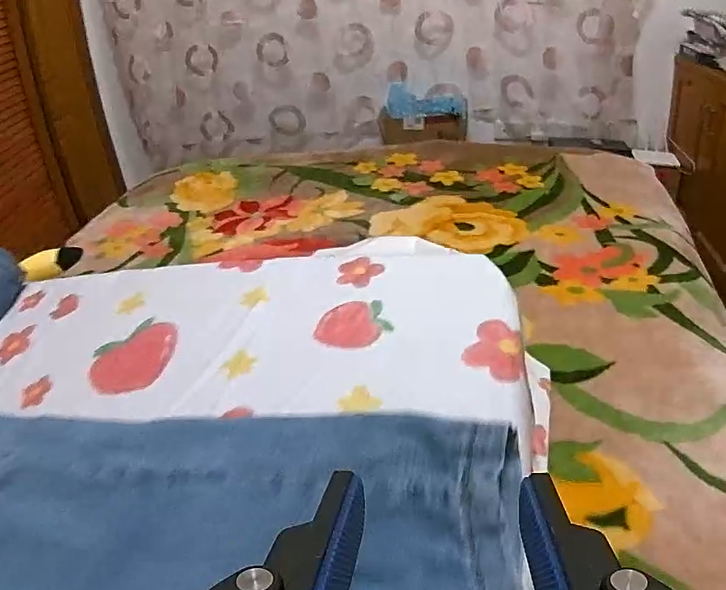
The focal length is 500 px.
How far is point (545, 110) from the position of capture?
85.31 inches

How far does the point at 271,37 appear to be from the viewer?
2237 mm

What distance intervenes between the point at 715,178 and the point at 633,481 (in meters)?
1.60

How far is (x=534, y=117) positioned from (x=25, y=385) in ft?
7.56

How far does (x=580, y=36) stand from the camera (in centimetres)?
189.5

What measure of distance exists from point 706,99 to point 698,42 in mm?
313

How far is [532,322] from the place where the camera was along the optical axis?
25.65 inches

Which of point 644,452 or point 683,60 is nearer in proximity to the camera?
point 644,452

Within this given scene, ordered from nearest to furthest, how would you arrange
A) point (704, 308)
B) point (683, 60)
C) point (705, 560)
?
point (705, 560), point (704, 308), point (683, 60)

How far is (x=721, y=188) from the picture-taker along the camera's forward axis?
4.891ft

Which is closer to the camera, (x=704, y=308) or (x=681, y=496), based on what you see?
(x=681, y=496)

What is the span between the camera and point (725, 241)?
4.823ft

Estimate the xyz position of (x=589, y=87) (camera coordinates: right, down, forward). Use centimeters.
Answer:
(95.7, -94.4, 202.7)

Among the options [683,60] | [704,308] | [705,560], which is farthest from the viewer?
[683,60]

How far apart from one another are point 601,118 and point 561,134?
20.4 cm

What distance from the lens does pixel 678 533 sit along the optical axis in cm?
38.7

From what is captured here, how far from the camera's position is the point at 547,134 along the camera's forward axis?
7.283 feet

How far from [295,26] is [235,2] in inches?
12.76

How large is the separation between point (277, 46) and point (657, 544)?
244.6cm

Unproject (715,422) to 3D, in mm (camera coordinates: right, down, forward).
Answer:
(389, 135, 472)

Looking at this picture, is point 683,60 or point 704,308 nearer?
point 704,308

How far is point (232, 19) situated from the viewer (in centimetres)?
219.3

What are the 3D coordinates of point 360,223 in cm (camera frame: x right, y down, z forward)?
(-0.6, -14.3, 103.8)
